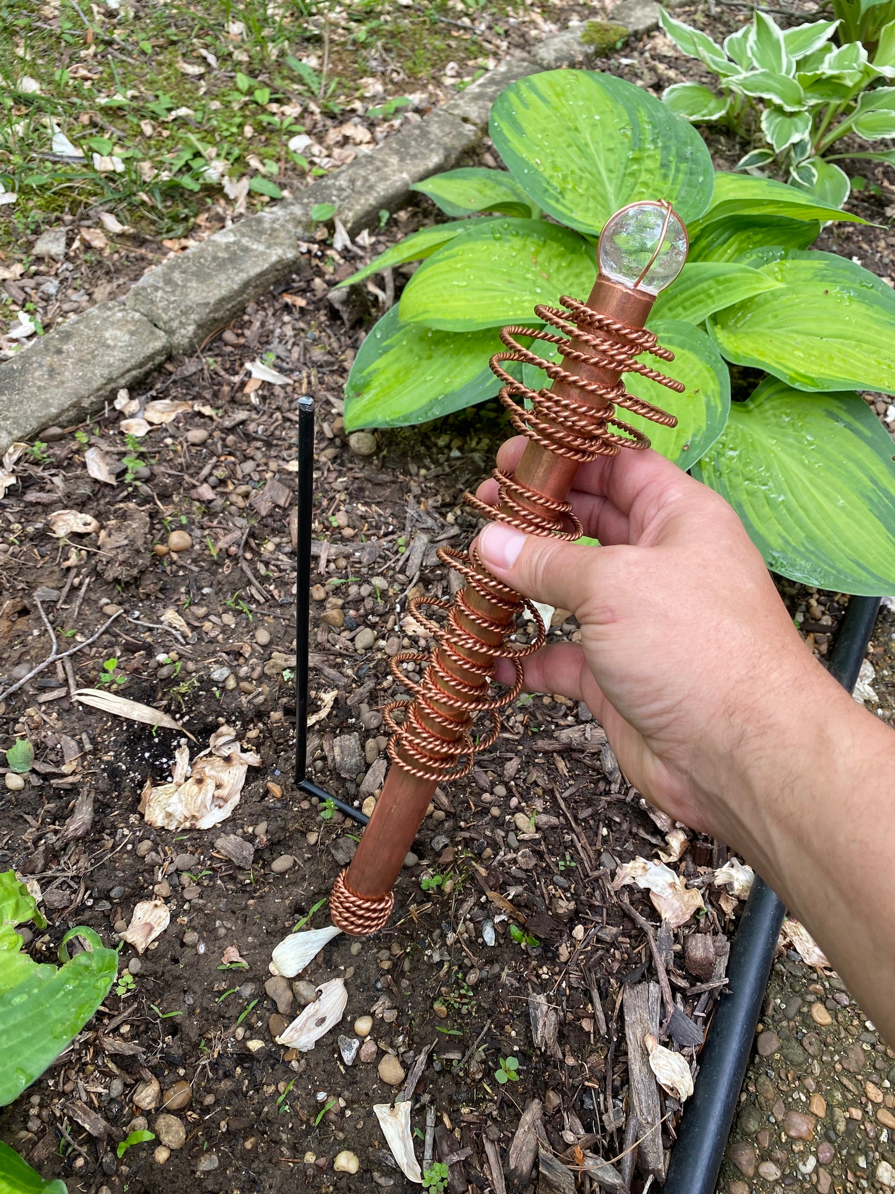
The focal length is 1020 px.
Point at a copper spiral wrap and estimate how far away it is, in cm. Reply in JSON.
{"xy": [528, 510], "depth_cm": 42.8}
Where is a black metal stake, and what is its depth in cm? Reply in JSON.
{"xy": [306, 605], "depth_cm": 49.7}
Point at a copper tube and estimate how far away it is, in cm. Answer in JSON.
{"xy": [488, 597], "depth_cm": 44.0}
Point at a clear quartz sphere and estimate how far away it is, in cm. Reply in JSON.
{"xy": [643, 246], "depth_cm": 37.9}
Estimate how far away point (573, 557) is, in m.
0.414
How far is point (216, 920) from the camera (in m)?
0.550
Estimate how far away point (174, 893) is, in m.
0.555
